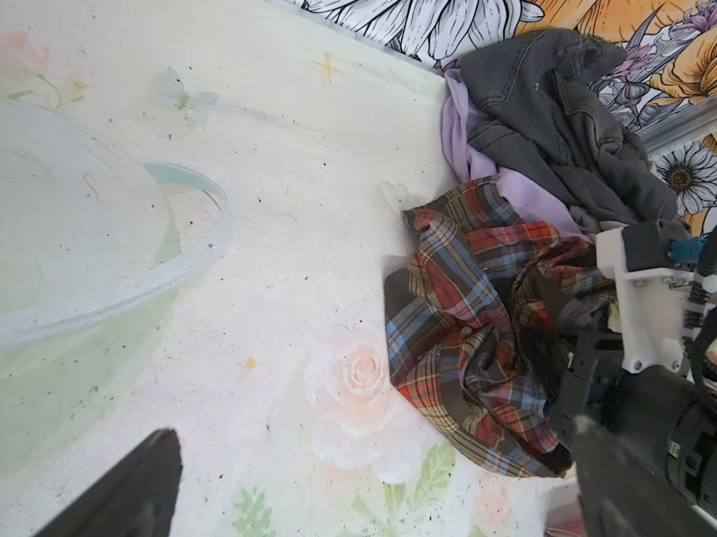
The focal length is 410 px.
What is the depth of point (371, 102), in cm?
42.3
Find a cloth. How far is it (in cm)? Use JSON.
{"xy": [550, 133], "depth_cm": 45.4}
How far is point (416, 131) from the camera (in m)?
0.447
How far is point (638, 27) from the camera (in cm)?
52.0
